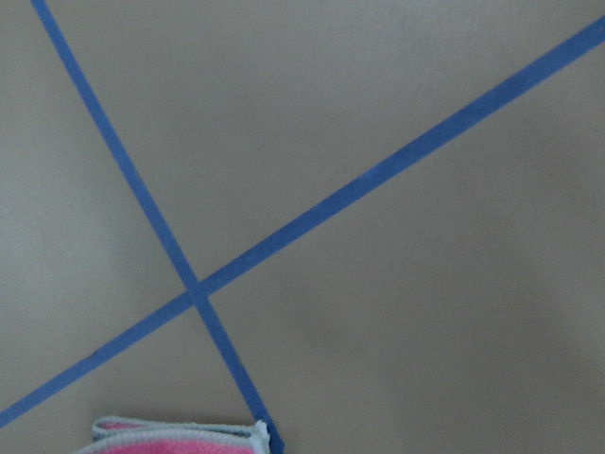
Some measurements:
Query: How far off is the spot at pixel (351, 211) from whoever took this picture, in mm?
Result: 230 mm
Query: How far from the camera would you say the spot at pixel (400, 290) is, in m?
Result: 0.222 m
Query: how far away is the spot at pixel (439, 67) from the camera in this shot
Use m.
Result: 0.215 m
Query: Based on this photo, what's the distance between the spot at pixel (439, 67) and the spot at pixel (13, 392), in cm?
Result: 35.7 cm
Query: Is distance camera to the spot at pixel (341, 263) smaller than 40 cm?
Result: yes
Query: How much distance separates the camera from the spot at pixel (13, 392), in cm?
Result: 31.6 cm
